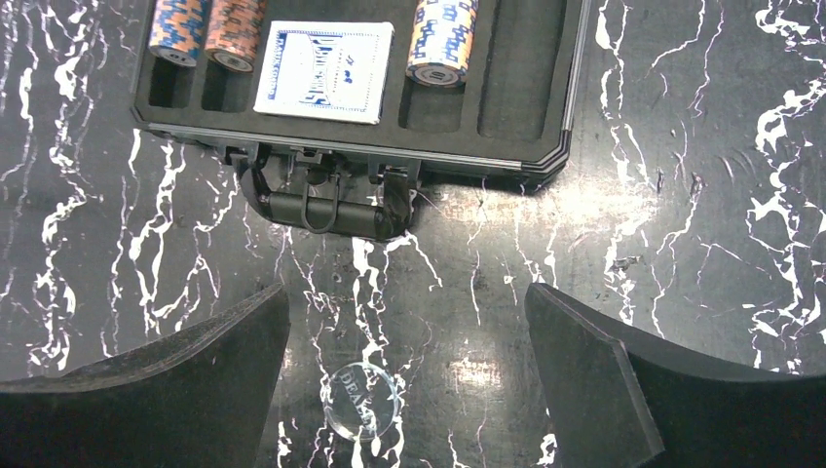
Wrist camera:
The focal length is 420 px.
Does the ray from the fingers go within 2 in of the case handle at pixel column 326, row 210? No
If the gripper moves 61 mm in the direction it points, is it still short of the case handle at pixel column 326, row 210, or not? Yes
